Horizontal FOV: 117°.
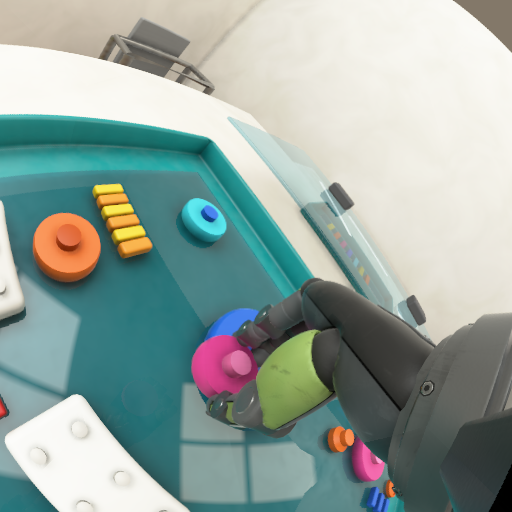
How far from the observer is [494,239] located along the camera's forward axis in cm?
111.0

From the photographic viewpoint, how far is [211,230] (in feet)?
1.21

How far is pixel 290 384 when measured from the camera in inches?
3.19

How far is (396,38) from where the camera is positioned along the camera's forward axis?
1.08 metres

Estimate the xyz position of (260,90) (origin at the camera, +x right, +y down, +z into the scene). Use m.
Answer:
(0.035, -1.301, 1.684)

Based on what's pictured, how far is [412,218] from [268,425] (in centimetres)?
167.3

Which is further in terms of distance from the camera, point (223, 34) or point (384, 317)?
point (223, 34)

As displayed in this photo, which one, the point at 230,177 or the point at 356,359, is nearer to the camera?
the point at 356,359

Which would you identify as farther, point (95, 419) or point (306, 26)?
point (306, 26)

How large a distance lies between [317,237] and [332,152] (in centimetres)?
105.2

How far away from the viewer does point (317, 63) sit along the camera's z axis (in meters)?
1.42

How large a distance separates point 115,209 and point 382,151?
63.72 inches

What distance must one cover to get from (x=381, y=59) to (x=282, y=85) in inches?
30.29

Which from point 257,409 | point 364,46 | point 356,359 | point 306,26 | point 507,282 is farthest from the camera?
point 306,26

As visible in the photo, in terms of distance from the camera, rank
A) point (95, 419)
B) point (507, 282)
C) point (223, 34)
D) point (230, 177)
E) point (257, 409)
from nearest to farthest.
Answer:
point (257, 409)
point (95, 419)
point (230, 177)
point (507, 282)
point (223, 34)

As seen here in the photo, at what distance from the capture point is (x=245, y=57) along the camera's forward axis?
5.447 ft

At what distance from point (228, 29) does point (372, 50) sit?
130.6 cm

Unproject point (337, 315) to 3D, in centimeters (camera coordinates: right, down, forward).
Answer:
(3.1, 2.3, 9.1)

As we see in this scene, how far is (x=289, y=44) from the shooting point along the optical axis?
1463mm

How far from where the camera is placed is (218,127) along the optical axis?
760 millimetres

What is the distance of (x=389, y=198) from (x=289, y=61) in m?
1.27

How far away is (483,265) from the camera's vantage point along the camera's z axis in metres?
1.18

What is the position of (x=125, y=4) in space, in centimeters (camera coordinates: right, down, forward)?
(-89.3, -172.0, 92.3)
